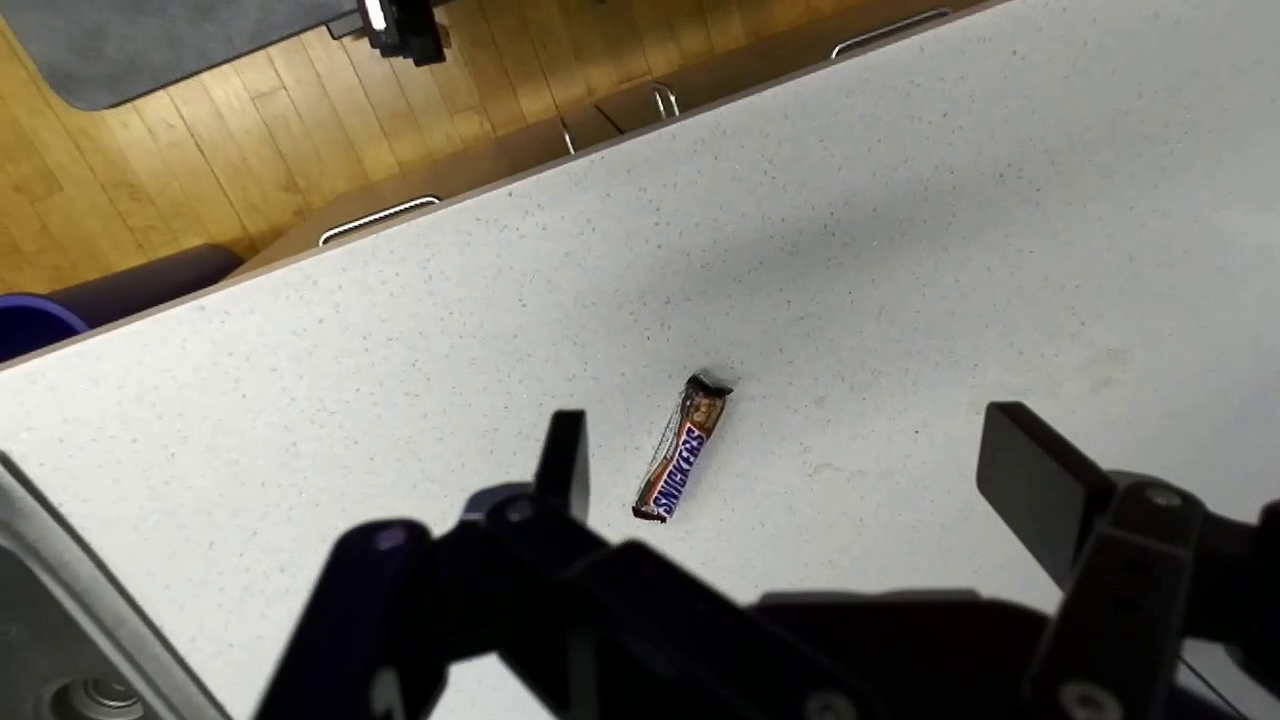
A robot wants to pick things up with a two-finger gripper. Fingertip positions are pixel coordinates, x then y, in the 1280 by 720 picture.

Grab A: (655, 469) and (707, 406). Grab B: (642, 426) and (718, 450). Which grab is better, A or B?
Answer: B

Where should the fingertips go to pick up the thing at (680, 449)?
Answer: [[657, 425], [695, 473]]

